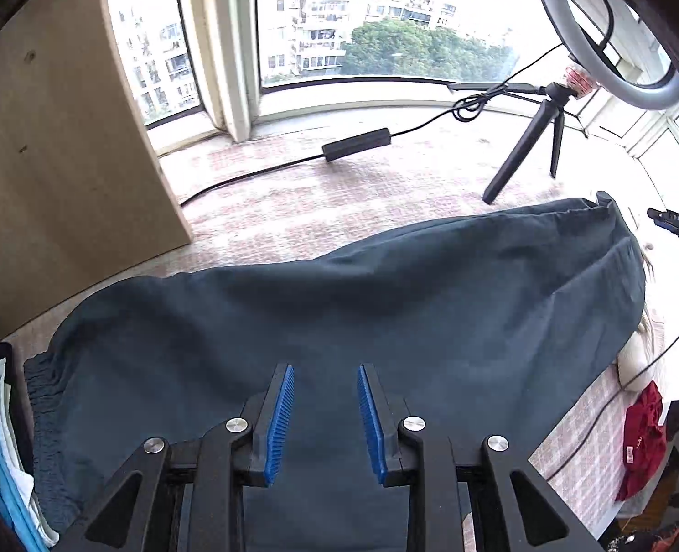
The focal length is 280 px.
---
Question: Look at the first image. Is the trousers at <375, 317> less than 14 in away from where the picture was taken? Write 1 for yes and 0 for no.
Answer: 1

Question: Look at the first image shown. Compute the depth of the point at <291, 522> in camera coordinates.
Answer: Roughly 5.3 in.

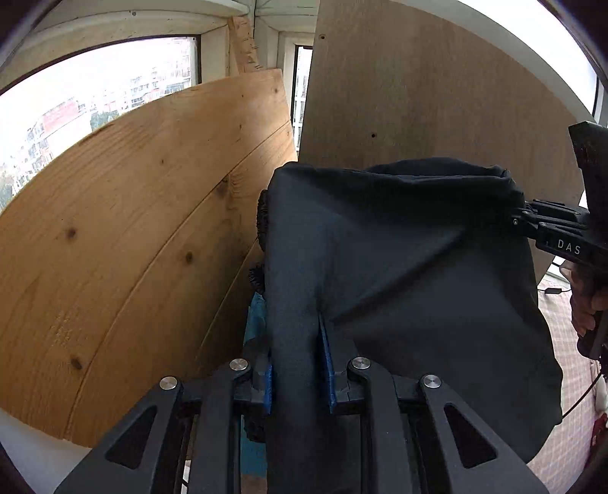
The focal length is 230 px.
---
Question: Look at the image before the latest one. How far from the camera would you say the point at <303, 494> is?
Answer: Roughly 5.9 in.

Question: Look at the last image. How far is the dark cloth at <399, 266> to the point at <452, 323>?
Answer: Roughly 2.1 in.

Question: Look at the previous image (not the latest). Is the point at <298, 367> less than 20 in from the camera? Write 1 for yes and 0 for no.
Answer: 1

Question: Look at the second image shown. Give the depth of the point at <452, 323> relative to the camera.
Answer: Roughly 4.9 in.

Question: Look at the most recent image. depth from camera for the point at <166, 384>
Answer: Roughly 2.4 in.

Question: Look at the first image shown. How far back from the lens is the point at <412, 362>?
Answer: Roughly 7.9 in.

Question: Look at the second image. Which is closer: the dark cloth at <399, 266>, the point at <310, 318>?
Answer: The point at <310, 318>.

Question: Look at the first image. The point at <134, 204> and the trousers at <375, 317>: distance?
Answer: Roughly 8.0 in.

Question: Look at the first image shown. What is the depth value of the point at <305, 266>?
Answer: Roughly 7.6 in.

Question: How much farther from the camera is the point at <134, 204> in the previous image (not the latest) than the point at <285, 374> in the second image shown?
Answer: 3.3 in.

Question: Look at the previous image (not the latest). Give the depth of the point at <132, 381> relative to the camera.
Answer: Roughly 6.0 in.

